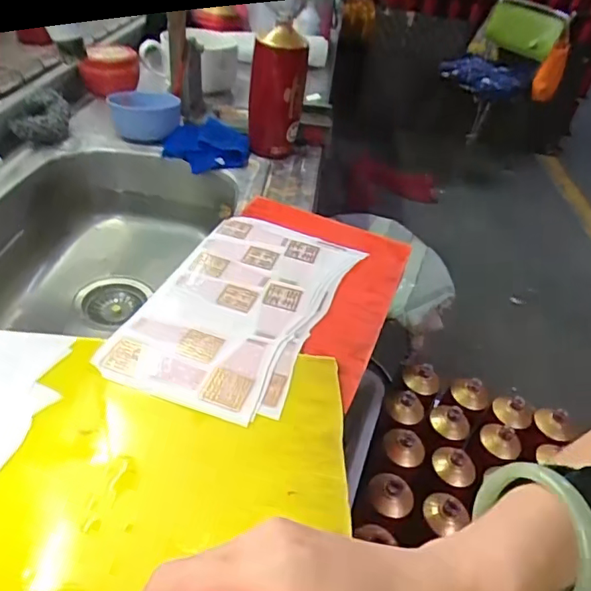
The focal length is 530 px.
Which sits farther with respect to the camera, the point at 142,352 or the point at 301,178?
the point at 301,178

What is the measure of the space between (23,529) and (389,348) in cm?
92.5

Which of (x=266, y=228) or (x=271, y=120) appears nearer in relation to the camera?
(x=266, y=228)

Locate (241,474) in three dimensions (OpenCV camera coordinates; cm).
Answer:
(-3.9, 12.9, 38.1)

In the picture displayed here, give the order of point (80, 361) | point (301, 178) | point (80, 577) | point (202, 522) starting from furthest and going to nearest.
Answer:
point (301, 178), point (80, 361), point (202, 522), point (80, 577)

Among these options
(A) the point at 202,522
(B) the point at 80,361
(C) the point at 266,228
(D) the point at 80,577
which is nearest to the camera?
(D) the point at 80,577

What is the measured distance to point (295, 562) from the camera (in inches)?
7.46

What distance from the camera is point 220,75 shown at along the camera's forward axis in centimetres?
100.3

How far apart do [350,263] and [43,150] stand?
485 mm

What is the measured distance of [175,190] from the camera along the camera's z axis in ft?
2.755

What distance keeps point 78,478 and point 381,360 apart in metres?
0.974

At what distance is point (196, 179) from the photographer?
2.647 feet

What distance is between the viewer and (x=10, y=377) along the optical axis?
0.445 meters

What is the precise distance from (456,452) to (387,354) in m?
0.334

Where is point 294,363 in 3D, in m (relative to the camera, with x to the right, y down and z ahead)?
(-0.001, 0.060, 0.465)

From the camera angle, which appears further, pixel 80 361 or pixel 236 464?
pixel 80 361

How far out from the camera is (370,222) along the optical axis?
1262 millimetres

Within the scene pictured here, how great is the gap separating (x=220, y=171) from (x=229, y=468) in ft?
1.671

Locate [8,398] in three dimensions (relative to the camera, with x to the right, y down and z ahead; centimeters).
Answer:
(-23.9, 8.6, 44.0)

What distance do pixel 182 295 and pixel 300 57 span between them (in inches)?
15.71

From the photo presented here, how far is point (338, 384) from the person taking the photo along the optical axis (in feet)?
1.511

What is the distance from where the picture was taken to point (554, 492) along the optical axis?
0.876ft

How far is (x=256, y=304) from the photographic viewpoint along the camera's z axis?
1.750 feet
